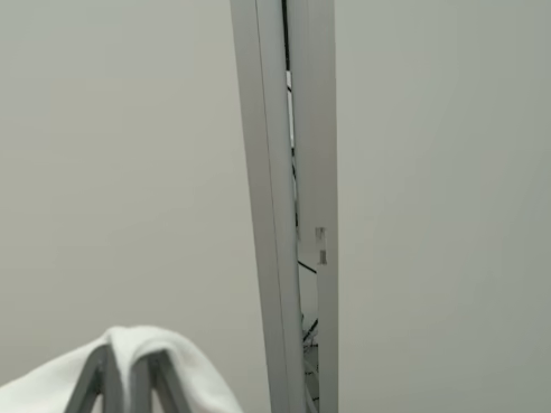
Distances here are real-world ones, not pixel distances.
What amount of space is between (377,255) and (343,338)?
85 mm

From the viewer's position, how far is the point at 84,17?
461mm

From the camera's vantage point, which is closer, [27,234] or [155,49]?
[155,49]

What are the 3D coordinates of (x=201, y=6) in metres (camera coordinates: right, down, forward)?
(-0.059, -0.150, 0.448)

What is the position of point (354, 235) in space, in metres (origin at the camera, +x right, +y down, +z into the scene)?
(0.062, 0.025, 0.493)

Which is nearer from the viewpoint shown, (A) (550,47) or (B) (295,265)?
(A) (550,47)

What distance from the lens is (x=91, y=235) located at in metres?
0.521

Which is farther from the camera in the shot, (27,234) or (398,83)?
(27,234)

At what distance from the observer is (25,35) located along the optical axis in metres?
0.470

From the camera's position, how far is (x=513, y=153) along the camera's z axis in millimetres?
455

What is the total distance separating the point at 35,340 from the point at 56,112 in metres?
0.260

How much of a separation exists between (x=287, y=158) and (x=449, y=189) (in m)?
0.122

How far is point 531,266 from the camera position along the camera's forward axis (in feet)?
1.562

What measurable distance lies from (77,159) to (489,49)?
1.069 feet

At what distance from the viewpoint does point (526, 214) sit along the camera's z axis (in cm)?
46.5

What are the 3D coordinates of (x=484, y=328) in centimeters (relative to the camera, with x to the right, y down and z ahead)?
(16.6, 10.2, 49.9)

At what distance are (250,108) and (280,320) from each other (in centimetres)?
19.1

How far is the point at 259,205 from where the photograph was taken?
48.9 cm

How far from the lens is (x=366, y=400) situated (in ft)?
1.775

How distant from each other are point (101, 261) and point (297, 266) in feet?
0.619

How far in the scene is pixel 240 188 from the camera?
486 millimetres
